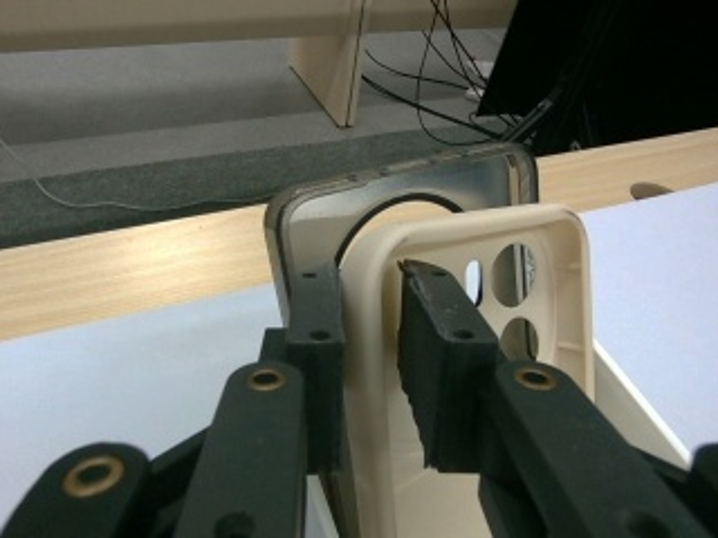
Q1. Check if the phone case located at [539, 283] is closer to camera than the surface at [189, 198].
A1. yes

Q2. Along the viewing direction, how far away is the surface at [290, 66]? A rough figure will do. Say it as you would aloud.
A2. eighty inches

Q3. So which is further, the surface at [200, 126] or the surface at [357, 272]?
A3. the surface at [200, 126]

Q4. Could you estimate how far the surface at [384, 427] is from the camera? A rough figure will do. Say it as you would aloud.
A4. four inches

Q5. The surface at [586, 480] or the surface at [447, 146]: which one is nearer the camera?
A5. the surface at [586, 480]

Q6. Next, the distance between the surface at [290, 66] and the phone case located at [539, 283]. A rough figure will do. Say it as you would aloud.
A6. eighty-three inches

